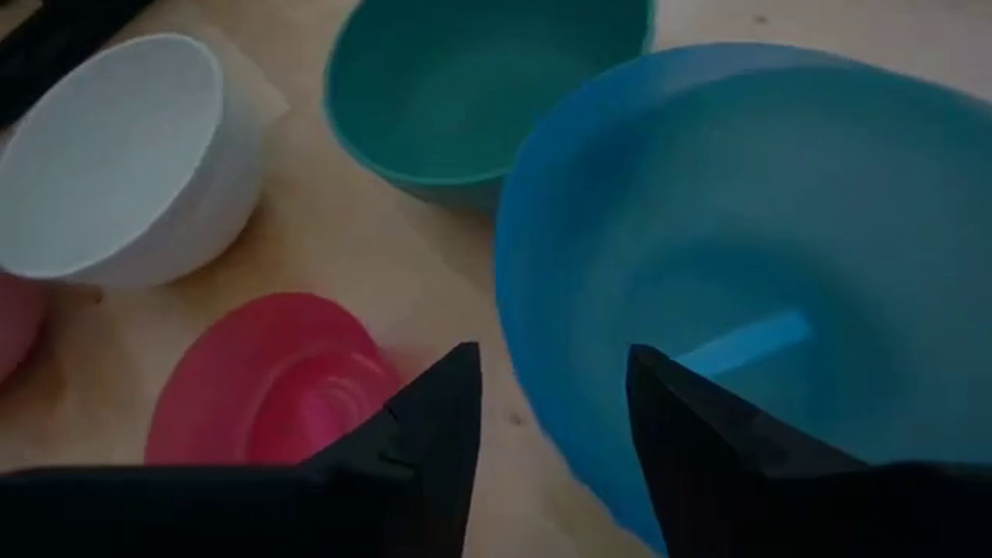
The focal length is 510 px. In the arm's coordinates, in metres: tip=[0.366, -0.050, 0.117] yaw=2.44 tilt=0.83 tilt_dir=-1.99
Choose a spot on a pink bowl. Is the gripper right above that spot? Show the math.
Pink bowl: at (22, 304)
Spot straight below the gripper: (607, 436)
Offset right in the image ≈ -0.332 m
Offset up in the image ≈ 0.081 m
Image right, in the arm's axes = (cos(yaw), sin(yaw)) = (cos(2.44), sin(2.44)) = (-0.764, 0.645)
Image up, in the arm's axes = (-sin(yaw), cos(yaw)) = (-0.645, -0.764)
Move = offset right · image right + offset up · image up = -0.332 · (-0.764, 0.645) + 0.081 · (-0.645, -0.764) = (0.201, -0.276) m
Goal = tip + move = (0.366, -0.050) + (0.201, -0.276) = (0.567, -0.326) m
Length of the move = √(0.201² + (-0.276)²) = 0.341 m
Lined up (within 0.02 m)? 0.341 ≥ 0.02, so no
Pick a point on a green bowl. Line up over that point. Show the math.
Green bowl: at (453, 70)
Spot straight below the gripper: (607, 436)
Offset right in the image ≈ -0.066 m
Offset up in the image ≈ 0.199 m
Image right, in the arm's axes = (cos(yaw), sin(yaw)) = (cos(2.44), sin(2.44)) = (-0.764, 0.645)
Image up, in the arm's axes = (-sin(yaw), cos(yaw)) = (-0.645, -0.764)
Move = offset right · image right + offset up · image up = -0.066 · (-0.764, 0.645) + 0.199 · (-0.645, -0.764) = (-0.078, -0.195) m
Goal = tip + move = (0.366, -0.050) + (-0.078, -0.195) = (0.288, -0.245) m
Length of the move = √((-0.078)² + (-0.195)²) = 0.210 m
Lined up before moving (within 0.02 m)? 0.210 ≥ 0.02, so no
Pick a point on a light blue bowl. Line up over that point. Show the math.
Light blue bowl: at (746, 223)
Spot straight below the gripper: (607, 436)
Offset right in the image ≈ 0.057 m
Offset up in the image ≈ 0.059 m
Image right, in the arm's axes = (cos(yaw), sin(yaw)) = (cos(2.44), sin(2.44)) = (-0.764, 0.645)
Image up, in the arm's axes = (-sin(yaw), cos(yaw)) = (-0.645, -0.764)
Move = offset right · image right + offset up · image up = 0.057 · (-0.764, 0.645) + 0.059 · (-0.645, -0.764) = (-0.082, -0.008) m
Goal = tip + move = (0.366, -0.050) + (-0.082, -0.008) = (0.284, -0.058) m
Length of the move = √((-0.082)² + (-0.008)²) = 0.082 m
Lined up before moving (within 0.02 m)? 0.082 ≥ 0.02, so no
